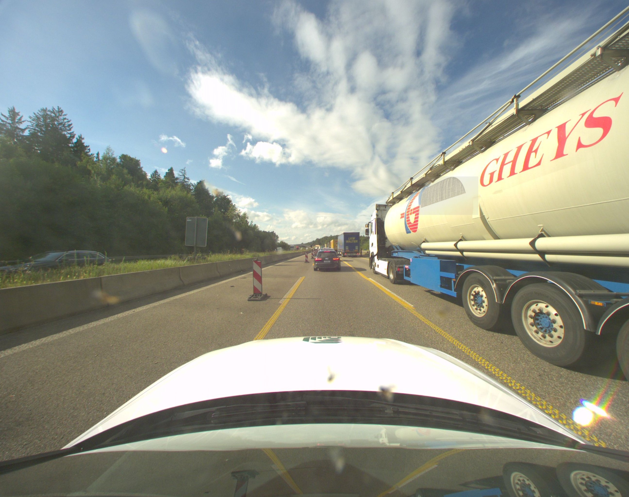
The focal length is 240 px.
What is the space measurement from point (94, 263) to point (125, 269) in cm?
108

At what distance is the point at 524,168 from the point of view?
3270 mm

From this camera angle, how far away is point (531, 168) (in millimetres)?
3184

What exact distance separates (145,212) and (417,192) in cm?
4053

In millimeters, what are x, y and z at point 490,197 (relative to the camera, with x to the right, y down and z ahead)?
(2917, -838, 4006)

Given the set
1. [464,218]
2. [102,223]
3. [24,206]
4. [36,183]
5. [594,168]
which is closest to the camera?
[594,168]

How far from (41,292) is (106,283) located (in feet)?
5.13

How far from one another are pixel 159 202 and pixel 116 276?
38642 mm

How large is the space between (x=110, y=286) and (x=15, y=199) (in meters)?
24.2

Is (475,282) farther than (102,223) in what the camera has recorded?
No

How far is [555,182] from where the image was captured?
289 centimetres

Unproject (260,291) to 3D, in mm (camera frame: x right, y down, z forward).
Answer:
(-1829, 1370, 7435)

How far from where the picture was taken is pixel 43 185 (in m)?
22.7

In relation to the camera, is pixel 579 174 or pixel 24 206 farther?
pixel 24 206

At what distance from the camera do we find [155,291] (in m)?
8.37

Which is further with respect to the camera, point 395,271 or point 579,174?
point 395,271

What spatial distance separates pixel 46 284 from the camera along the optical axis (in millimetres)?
5279

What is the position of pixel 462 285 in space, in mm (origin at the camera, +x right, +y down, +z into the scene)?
(3053, 796, 4997)

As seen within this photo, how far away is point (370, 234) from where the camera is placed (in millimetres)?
14682

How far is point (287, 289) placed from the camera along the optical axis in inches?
349

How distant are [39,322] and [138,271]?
130 inches

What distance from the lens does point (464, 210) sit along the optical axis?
4.77 m

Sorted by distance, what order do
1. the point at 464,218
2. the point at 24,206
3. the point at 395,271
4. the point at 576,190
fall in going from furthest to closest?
the point at 24,206
the point at 395,271
the point at 464,218
the point at 576,190
